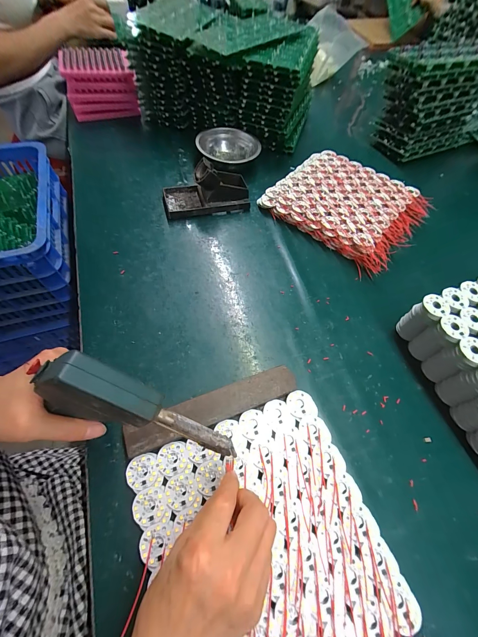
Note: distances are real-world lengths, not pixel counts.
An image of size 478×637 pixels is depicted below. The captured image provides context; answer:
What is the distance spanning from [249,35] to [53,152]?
2.247 ft

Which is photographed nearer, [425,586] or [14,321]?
[425,586]

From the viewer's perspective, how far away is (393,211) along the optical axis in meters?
0.473

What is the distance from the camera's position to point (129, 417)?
8.18 inches

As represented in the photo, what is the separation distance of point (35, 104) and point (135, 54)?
0.451m

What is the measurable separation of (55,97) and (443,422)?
45.58 inches

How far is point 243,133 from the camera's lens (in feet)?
1.834

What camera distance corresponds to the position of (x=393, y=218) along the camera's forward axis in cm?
46.4

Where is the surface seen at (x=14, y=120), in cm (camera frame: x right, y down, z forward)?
(-64.5, -56.9, 76.5)

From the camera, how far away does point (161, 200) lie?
48.3 centimetres

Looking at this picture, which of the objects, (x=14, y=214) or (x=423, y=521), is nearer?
(x=423, y=521)

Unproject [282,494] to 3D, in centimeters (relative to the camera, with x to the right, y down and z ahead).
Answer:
(4.5, 18.0, 27.2)

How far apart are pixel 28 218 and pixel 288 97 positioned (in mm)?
654

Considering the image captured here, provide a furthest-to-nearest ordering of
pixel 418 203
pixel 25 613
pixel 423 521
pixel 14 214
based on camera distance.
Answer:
pixel 14 214
pixel 418 203
pixel 423 521
pixel 25 613

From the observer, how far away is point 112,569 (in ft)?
0.789

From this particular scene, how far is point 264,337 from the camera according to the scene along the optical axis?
1.217ft

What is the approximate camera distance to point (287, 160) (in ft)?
1.905

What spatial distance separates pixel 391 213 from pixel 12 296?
2.724ft

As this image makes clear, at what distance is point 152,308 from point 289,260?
0.761 feet

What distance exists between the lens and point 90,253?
40.7cm

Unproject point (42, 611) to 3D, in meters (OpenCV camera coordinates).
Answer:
(-0.178, 0.266, 0.241)

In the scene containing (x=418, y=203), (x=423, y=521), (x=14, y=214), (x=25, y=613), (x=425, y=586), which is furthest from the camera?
(x=14, y=214)

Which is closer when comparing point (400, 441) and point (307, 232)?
point (400, 441)
